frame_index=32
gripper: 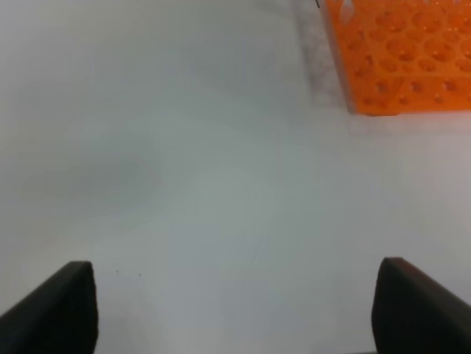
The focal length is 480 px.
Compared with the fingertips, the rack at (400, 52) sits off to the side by 15 centimeters to the right.
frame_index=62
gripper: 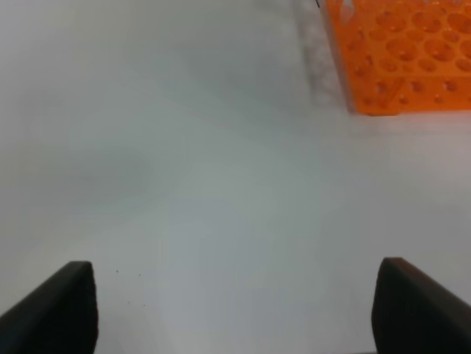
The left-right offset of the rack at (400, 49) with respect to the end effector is 15 centimeters to the right.
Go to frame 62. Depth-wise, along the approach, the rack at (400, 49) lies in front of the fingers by 33 centimeters.
